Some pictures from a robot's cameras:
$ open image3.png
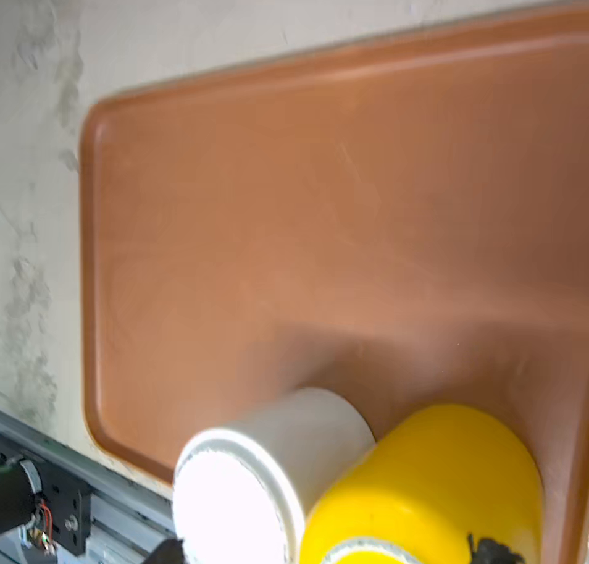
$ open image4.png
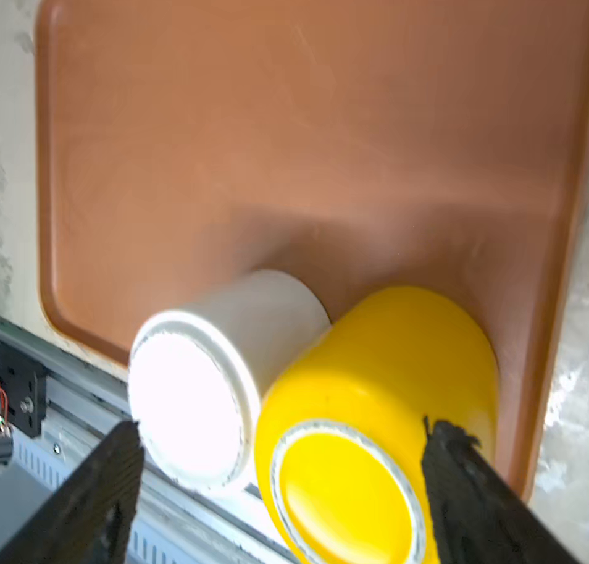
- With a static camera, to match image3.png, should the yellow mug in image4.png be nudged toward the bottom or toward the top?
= toward the bottom
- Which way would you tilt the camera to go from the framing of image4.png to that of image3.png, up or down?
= up
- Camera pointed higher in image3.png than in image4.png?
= yes
